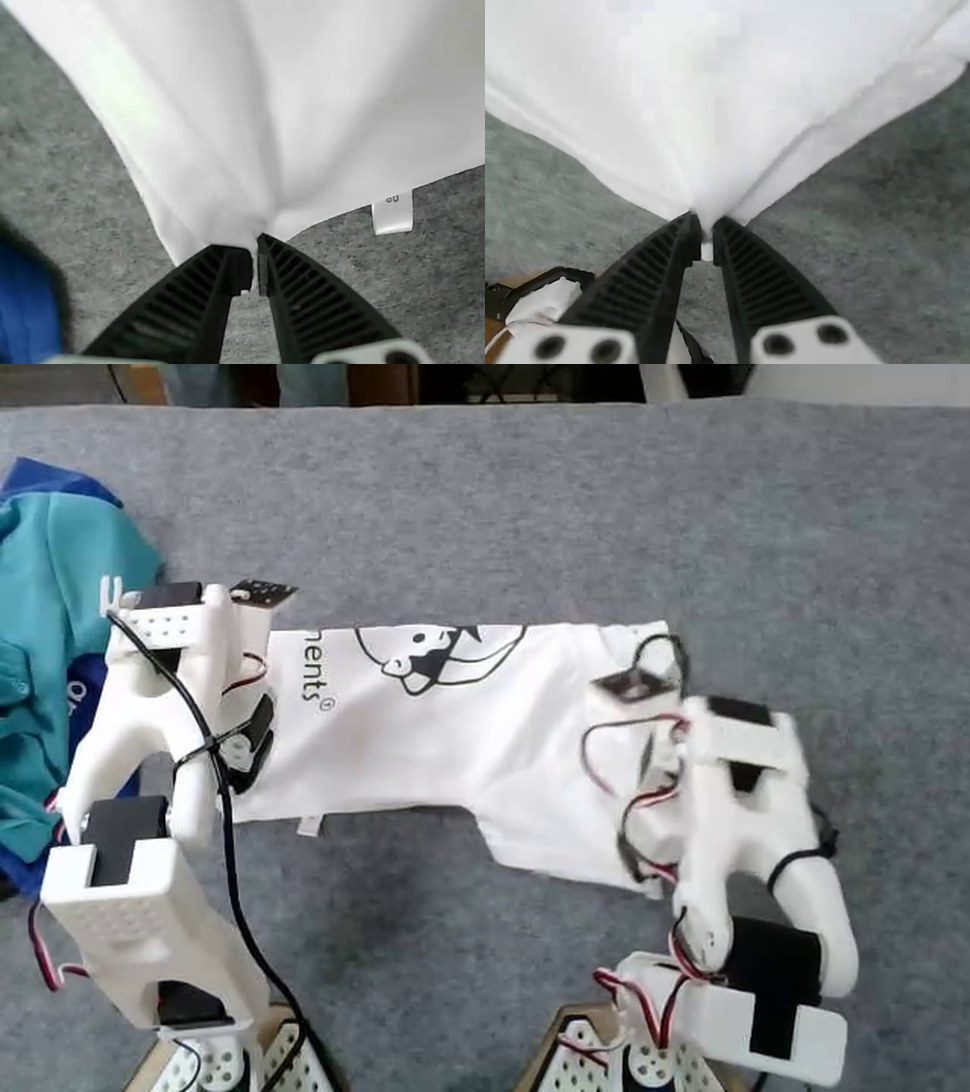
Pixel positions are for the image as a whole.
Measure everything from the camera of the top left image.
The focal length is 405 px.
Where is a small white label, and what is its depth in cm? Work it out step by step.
Location: (392, 213)
Opposite edges: (372, 215), (413, 209)
Span in pixels = sqrt((413 - 372)**2 + (215 - 209)**2) = 41 px
Real span ~ 1.5 cm
Distance from the camera = focal length * real span / span in pixels = 405 * 1.5 / 41 = 14.8 cm
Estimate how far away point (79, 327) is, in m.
0.18
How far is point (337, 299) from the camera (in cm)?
9.3
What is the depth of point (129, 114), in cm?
11.1
